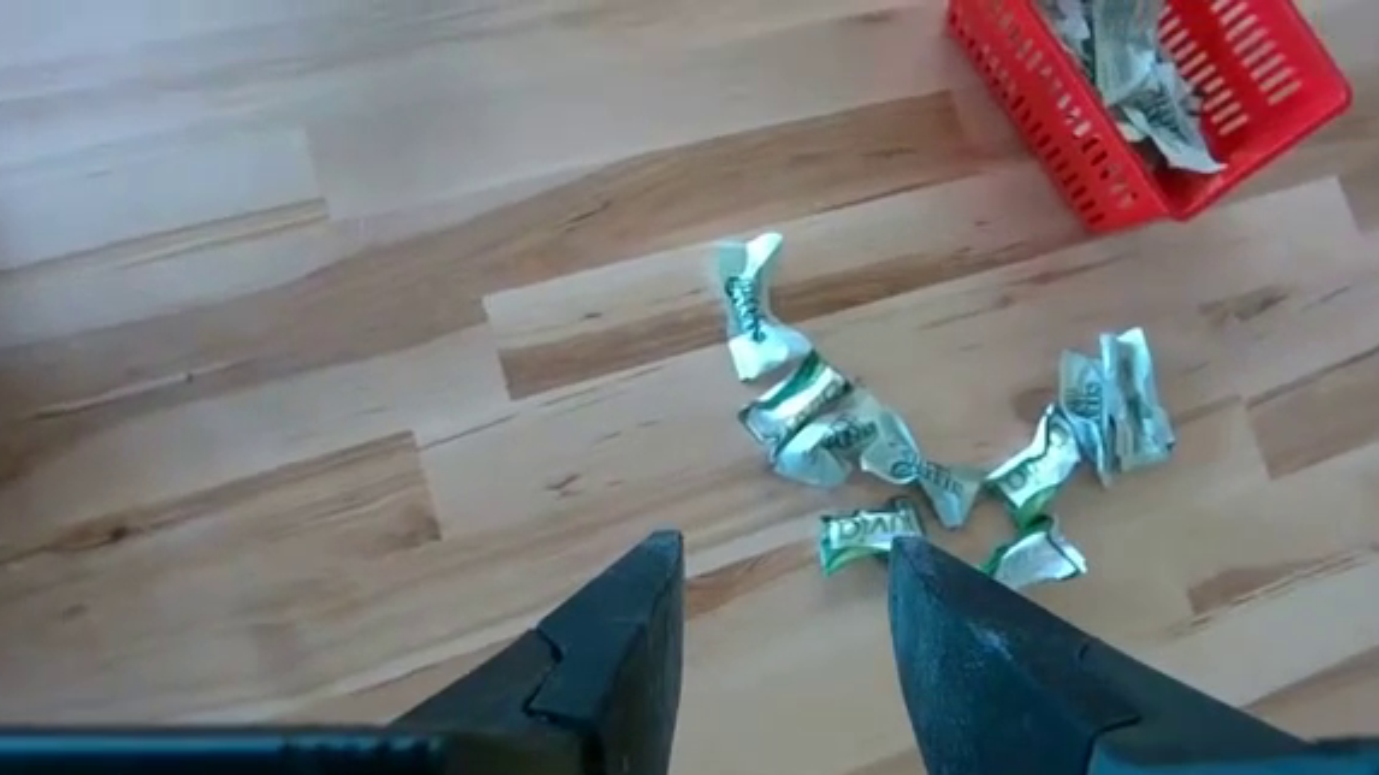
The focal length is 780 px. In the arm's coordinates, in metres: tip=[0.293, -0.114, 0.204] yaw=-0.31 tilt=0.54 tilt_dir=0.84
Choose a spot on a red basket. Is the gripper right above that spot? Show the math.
Red basket: at (1262, 73)
Where the gripper would land: (631, 560)
Offset right in the image ≈ 0.277 m
Offset up in the image ≈ 0.217 m
Image right, in the arm's axes = (cos(yaw), sin(yaw)) = (cos(-0.31), sin(-0.31)) = (0.952, -0.305)
Image up, in the arm's axes = (-sin(yaw), cos(yaw)) = (0.305, 0.952)
Move = offset right × image right + offset up × image up = 0.277 × (0.952, -0.305) + 0.217 × (0.305, 0.952) = (0.330, 0.122) m
New position = tip + move = (0.293, -0.114) + (0.330, 0.122) = (0.623, 0.008) m
Length of the move = √(0.330² + 0.122²) = 0.352 m
Lined up (within 0.02 m)? 0.352 ≥ 0.02, so no
